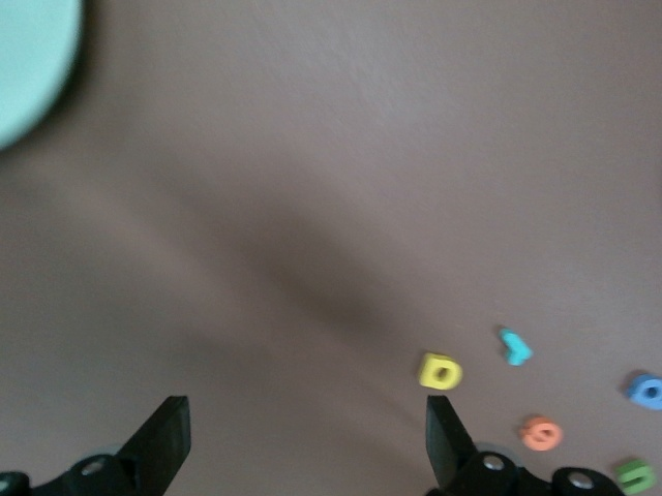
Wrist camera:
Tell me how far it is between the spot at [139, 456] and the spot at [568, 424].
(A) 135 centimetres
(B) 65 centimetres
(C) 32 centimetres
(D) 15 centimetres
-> C
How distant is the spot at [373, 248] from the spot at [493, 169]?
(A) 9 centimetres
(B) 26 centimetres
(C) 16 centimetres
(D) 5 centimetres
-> A
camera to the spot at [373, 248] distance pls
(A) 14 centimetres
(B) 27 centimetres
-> B
